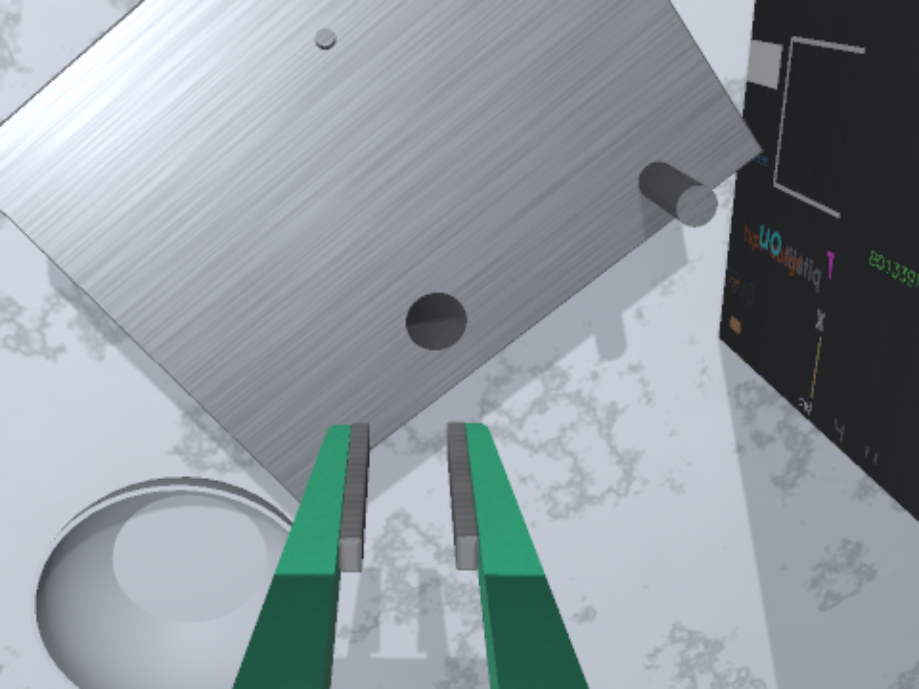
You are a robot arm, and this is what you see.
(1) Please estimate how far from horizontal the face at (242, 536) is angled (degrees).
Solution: 0°.
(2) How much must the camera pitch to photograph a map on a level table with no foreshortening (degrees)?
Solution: 24°.
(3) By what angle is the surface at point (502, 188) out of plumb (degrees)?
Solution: 90°.
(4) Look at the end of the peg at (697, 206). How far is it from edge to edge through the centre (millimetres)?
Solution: 9 mm.
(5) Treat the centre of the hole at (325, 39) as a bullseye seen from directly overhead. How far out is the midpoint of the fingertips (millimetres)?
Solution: 44 mm.
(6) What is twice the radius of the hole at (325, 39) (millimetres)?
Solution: 4 mm.
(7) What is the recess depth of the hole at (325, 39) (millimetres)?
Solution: 8 mm.
